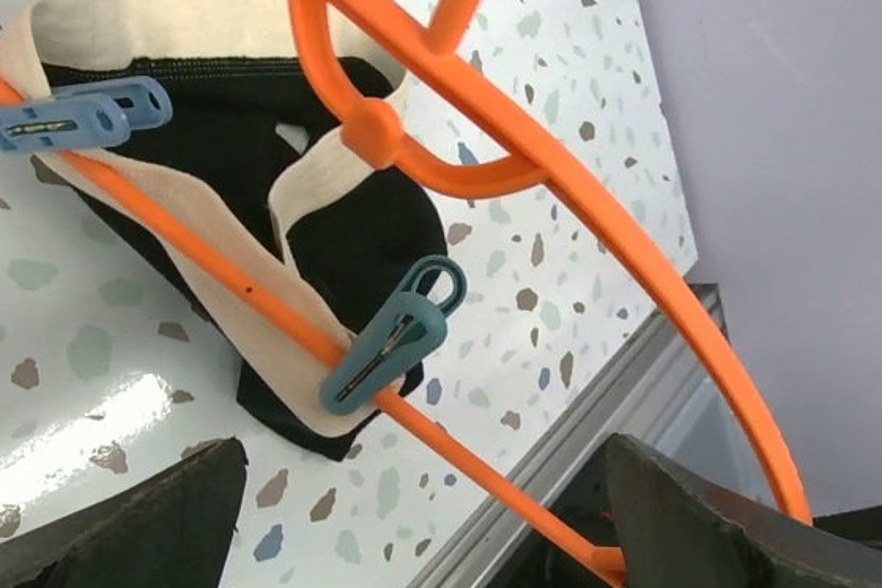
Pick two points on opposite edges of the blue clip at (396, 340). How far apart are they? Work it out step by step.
Real span ~ 1.8 cm
Edges: (370, 320), (421, 360)
Span in the image = sqrt((421 - 370)**2 + (360 - 320)**2) = 65 px
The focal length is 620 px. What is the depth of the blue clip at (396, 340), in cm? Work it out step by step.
Depth = focal length * real span / span in the image = 620 * 1.8 / 65 = 17.2 cm
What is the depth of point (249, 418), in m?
0.285
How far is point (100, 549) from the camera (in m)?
0.087
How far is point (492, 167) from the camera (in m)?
0.124
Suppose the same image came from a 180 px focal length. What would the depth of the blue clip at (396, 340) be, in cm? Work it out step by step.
Depth = focal length * real span / span in the image = 180 * 1.8 / 65 = 5.0 cm
